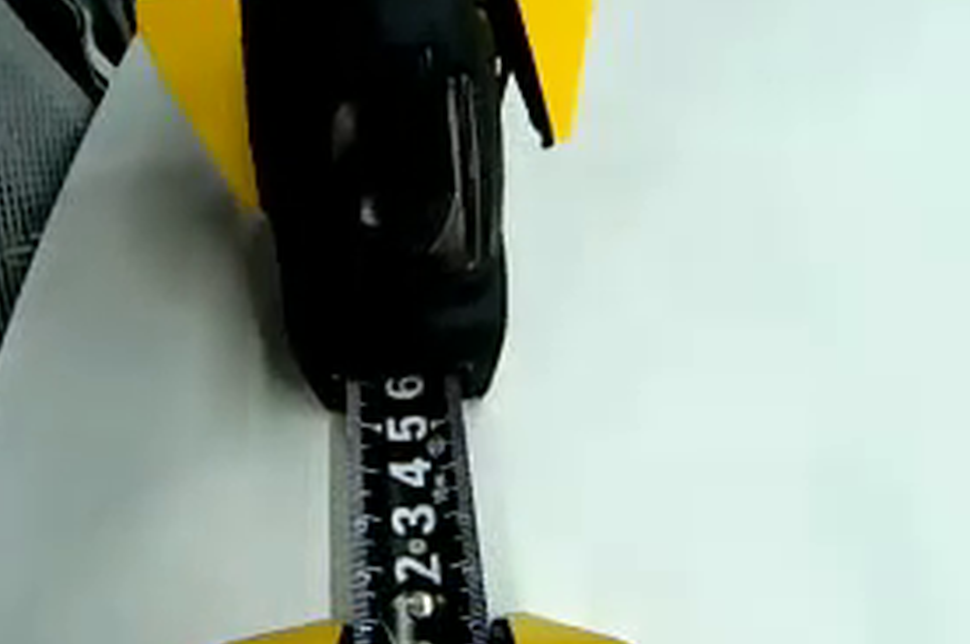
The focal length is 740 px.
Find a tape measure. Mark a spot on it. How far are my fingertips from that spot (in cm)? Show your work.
Where the fingertips would meet: pixel (445, 591), depth ≈ 12.5 cm
Tape measure: pixel (411, 530), depth ≈ 12.9 cm
Forward = object depth − fingertip depth = 12.9 − 12.5 = 0.4 cm
Right of the fingertips ≈ -0.6 cm
Down from the fingertips ≈ -1.1 cm
Distance = √(forward² + right² + down²) = √(0.4² + (-0.6)² + (-1.1)²) = 1.3 cm
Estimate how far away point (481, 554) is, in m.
0.139
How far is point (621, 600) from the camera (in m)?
0.130
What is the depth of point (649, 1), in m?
0.286
